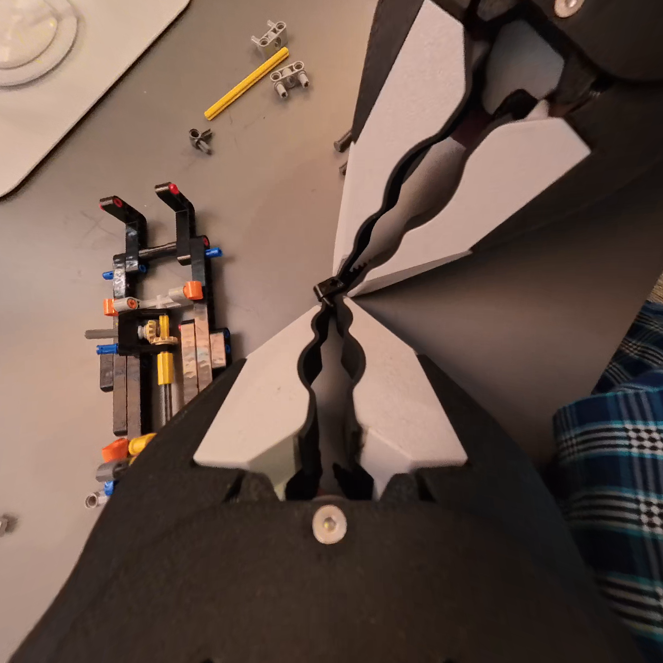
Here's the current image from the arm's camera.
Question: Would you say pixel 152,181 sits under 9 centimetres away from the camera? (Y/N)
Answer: N

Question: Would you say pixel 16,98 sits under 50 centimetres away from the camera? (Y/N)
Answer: Y

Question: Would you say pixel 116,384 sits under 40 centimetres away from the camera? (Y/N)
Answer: Y

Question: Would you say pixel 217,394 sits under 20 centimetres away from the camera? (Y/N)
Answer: Y

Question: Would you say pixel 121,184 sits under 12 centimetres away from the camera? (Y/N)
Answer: N

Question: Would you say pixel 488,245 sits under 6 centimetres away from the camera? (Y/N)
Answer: N

